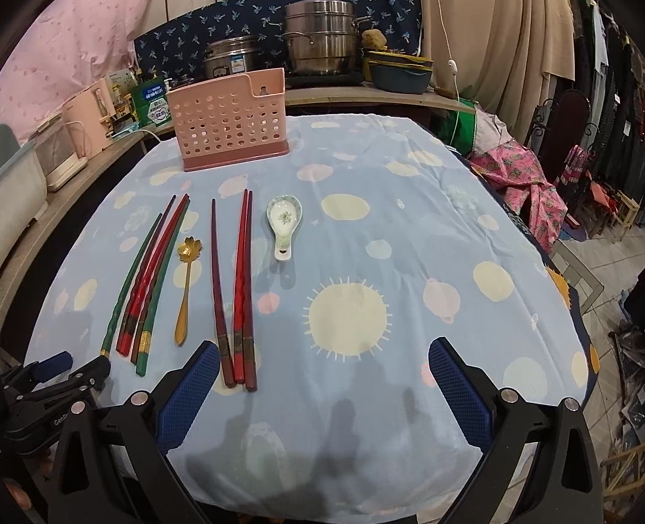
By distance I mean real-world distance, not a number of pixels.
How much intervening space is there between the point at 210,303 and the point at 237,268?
41 mm

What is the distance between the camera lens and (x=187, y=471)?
4.32 inches

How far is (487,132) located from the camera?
751 millimetres

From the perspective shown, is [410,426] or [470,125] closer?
[410,426]

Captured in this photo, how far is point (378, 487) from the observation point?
0.107m

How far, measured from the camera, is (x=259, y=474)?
0.376ft

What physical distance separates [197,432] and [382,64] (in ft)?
3.166

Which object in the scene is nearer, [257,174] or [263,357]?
[263,357]

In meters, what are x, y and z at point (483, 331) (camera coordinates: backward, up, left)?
(-0.174, -0.056, -0.131)

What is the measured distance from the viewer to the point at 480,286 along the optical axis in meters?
0.204

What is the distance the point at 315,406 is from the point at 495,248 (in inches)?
9.29

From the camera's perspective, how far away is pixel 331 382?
0.158 meters

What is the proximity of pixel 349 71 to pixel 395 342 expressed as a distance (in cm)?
99.2

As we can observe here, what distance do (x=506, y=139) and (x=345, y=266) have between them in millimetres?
1011

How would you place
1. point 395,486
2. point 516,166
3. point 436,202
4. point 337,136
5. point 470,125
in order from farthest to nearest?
point 470,125 → point 516,166 → point 337,136 → point 436,202 → point 395,486

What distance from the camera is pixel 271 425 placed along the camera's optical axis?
13.8 cm

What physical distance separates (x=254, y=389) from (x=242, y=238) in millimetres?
150

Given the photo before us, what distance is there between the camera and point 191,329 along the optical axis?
18.6cm

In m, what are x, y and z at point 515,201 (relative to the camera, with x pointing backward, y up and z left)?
(-0.627, 0.198, -0.607)

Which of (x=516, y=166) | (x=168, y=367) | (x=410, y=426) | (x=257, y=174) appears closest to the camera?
(x=410, y=426)

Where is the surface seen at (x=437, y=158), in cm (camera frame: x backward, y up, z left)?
(-37.9, 17.6, -19.3)

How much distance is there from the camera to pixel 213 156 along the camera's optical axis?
1.217 feet

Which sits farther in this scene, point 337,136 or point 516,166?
point 516,166
